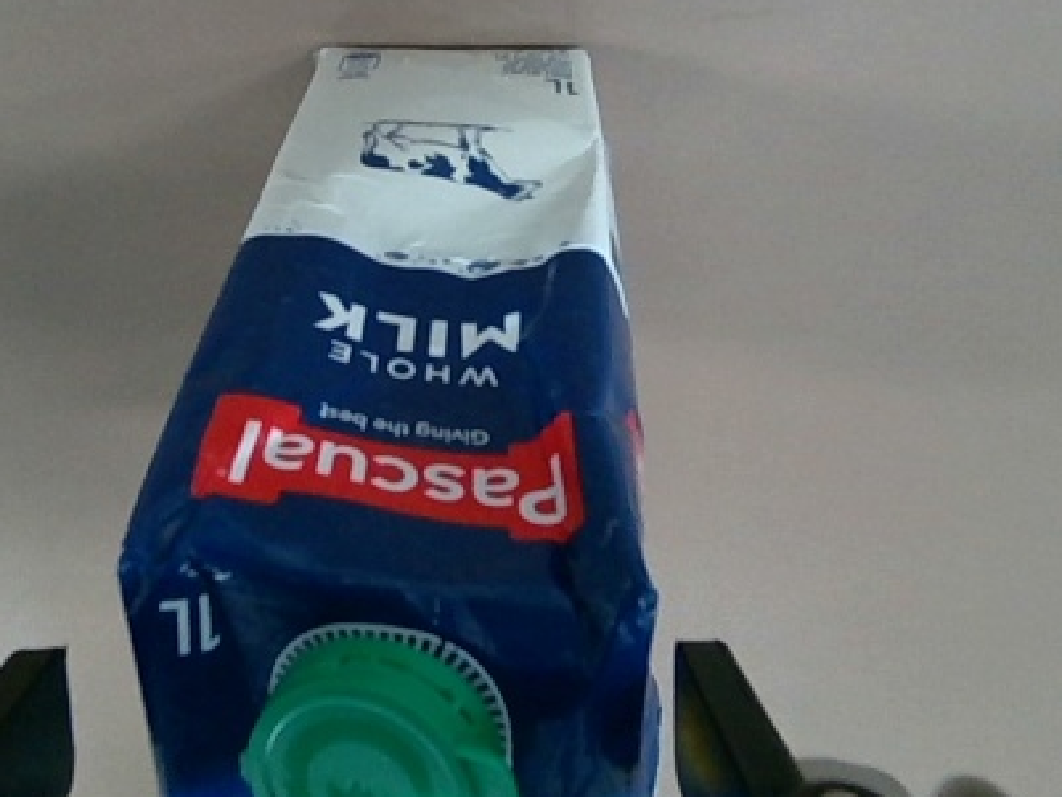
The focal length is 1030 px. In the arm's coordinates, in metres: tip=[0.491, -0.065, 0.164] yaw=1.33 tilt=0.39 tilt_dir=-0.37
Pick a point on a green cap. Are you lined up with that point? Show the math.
Green cap: pixel (377, 753)
Spot straight below the gripper: (373, 660)
Error right in the picture ≈ 0.005 m
Error up in the picture ≈ 0.025 m (measured parallel to the ground, though from here the point appears below the landing spot)
Picture right, in the arm's axes = (cos(yaw), sin(yaw)) = (cos(1.33), sin(1.33)) = (0.238, 0.971)
Picture up, in the arm's axes = (-sin(yaw), cos(yaw)) = (-0.971, 0.238)
Move = error right × picture right + error up × picture up = 0.005 × (0.238, 0.971) + 0.025 × (-0.971, 0.238) = (-0.023, 0.011) m
New position = tip + move = (0.491, -0.065) + (-0.023, 0.011) = (0.468, -0.054) m
Length of the move = √((-0.023)² + 0.011²) = 0.025 m
Lined up (within 0.02 m)? 0.025 ≥ 0.02, so no
